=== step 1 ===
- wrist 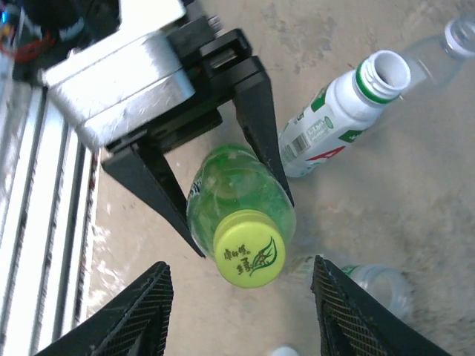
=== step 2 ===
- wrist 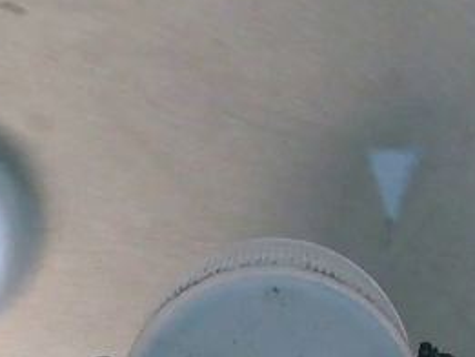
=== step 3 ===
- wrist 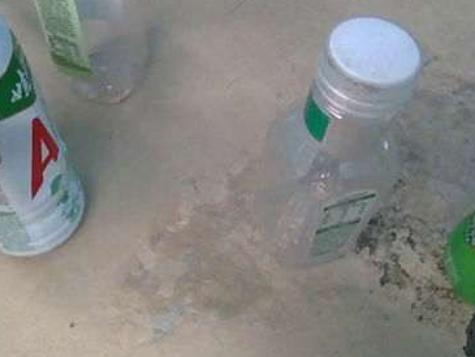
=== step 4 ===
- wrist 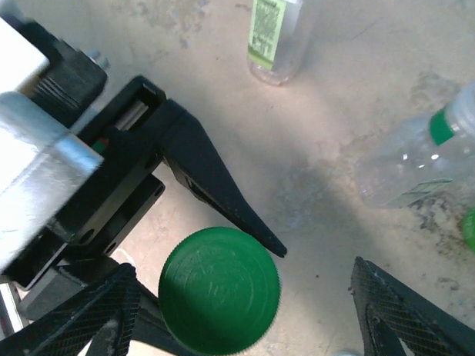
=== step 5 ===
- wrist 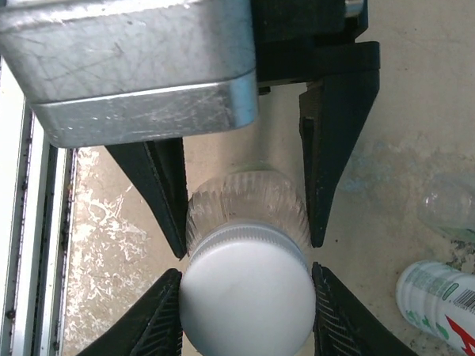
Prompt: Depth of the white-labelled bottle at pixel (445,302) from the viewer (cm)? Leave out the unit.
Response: 24.4

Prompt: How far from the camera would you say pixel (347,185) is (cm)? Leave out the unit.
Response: 30.5

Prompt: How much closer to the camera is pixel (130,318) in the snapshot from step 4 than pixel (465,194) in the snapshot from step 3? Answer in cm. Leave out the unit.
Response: 27.5

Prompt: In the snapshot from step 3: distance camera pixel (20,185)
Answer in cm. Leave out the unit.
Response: 25.0

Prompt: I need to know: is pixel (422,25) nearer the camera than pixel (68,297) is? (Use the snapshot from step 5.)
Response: no

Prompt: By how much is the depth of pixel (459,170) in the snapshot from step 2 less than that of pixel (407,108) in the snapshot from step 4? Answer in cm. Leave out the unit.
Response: 23.0

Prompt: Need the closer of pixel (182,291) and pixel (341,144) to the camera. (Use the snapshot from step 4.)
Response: pixel (182,291)

